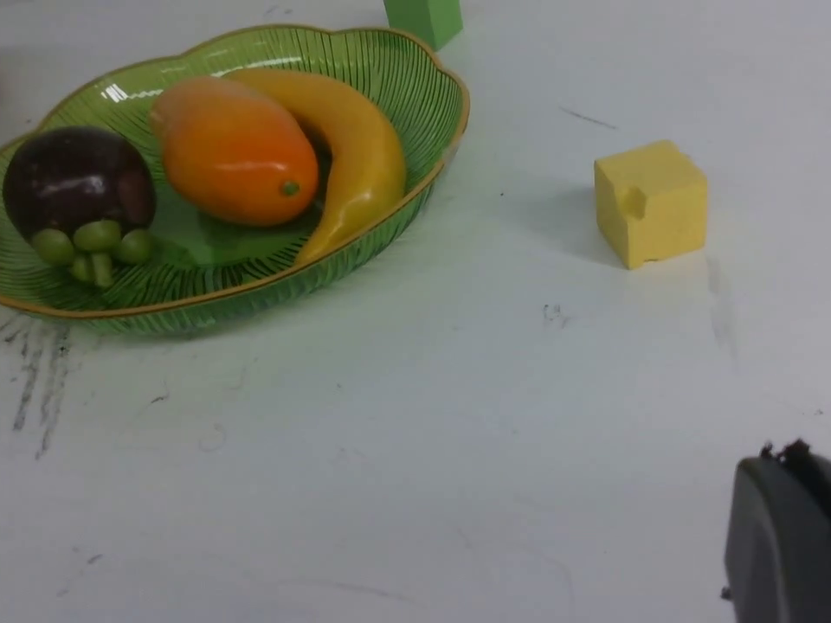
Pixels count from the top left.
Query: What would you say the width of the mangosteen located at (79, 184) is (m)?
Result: 0.061 meters, roughly.
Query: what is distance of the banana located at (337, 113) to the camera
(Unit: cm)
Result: Around 38.0 centimeters.
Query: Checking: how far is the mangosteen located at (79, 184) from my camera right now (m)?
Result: 0.342 meters, roughly.
